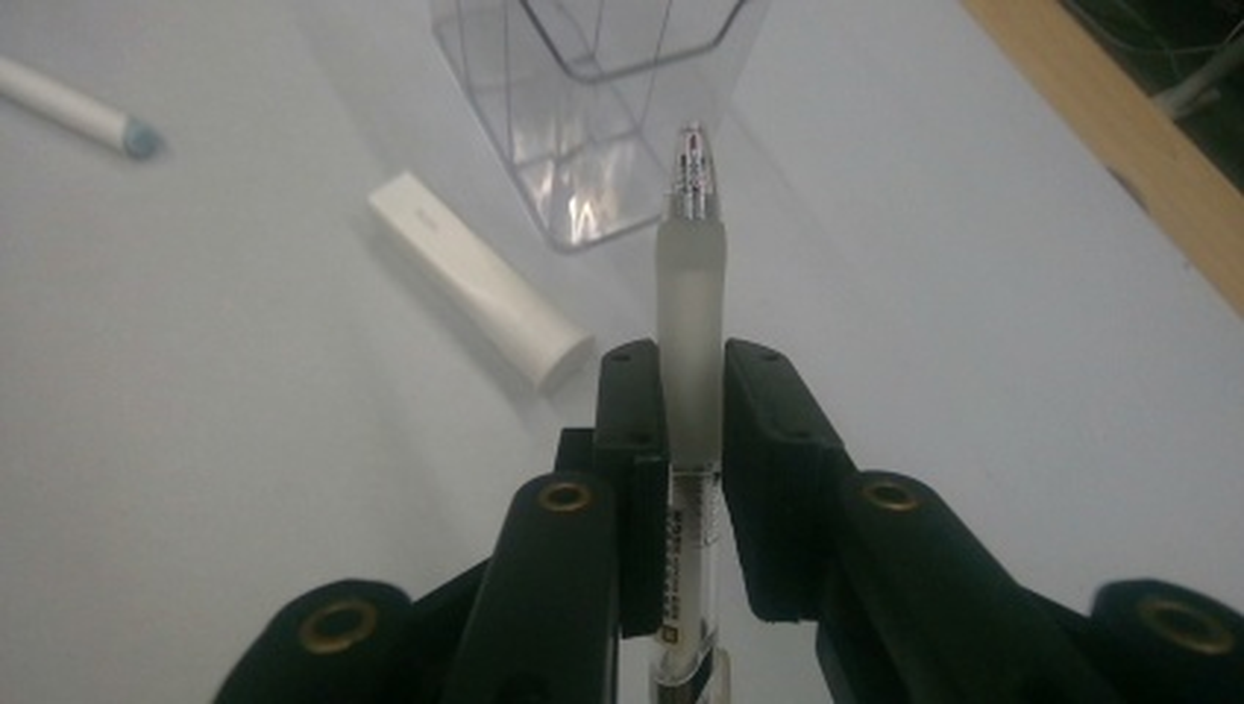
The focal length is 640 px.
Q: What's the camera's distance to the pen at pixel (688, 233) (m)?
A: 0.086 m
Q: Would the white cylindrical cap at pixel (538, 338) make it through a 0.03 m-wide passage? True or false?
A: true
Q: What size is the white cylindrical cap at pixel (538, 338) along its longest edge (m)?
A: 0.088 m
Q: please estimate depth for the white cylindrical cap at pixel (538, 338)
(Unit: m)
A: 0.199 m
